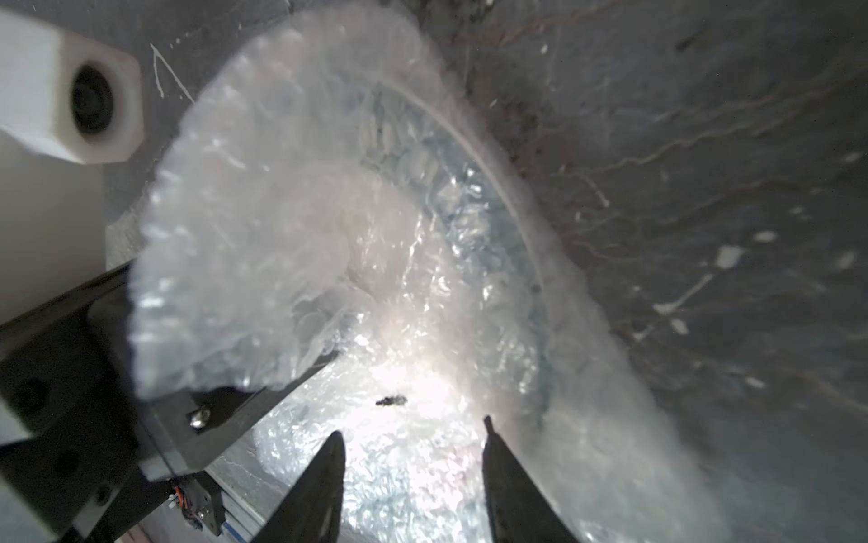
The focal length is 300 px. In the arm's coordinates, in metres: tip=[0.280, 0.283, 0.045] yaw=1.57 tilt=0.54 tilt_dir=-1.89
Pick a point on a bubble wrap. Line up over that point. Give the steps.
Bubble wrap: at (471, 317)
Spot straight below the gripper: (461, 388)
Gap right in the picture ≈ 0.002 m
Gap up in the picture ≈ 0.029 m
Picture right, in the arm's axes = (cos(yaw), sin(yaw)) = (cos(1.57), sin(1.57)) = (0.001, 1.000)
Picture up, in the arm's axes = (-sin(yaw), cos(yaw)) = (-1.000, 0.001)
Move = gap right × picture right + gap up × picture up = 0.002 × (0.001, 1.000) + 0.029 × (-1.000, 0.001) = (-0.029, 0.002) m
Target = tip + move = (0.280, 0.283) + (-0.029, 0.002) = (0.251, 0.285) m
Length of the move = √((-0.029)² + 0.002²) = 0.029 m
Lined up before the move (within 0.02 m)? 0.029 ≥ 0.02, so no
